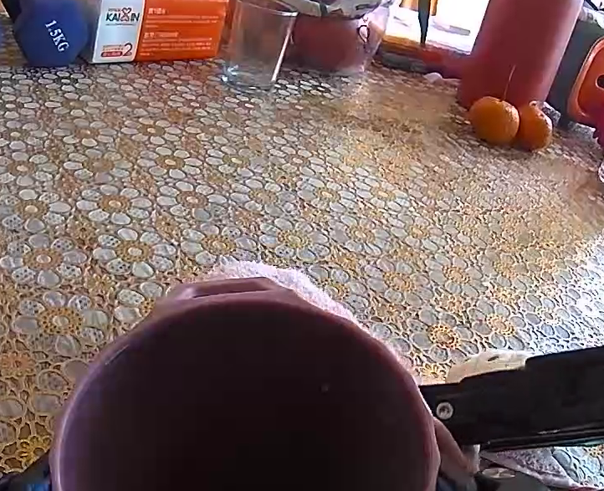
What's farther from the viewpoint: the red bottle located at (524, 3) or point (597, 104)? point (597, 104)
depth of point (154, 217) 35.4 cm
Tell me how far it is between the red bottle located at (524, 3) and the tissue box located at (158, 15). 38.1 cm
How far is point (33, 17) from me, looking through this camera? 45.3 cm
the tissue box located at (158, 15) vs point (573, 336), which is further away the tissue box located at (158, 15)
